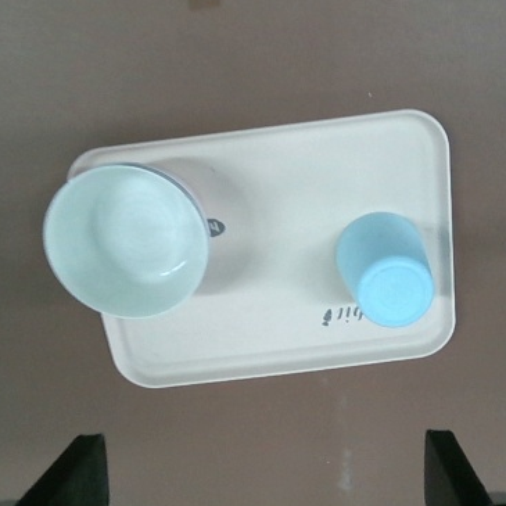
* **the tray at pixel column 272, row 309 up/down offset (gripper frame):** 3cm down
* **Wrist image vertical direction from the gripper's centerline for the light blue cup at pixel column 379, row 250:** up
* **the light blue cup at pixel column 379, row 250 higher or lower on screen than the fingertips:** higher
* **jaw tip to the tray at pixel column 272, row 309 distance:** 31cm
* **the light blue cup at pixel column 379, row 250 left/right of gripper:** right
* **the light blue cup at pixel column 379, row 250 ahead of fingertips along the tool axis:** 22cm
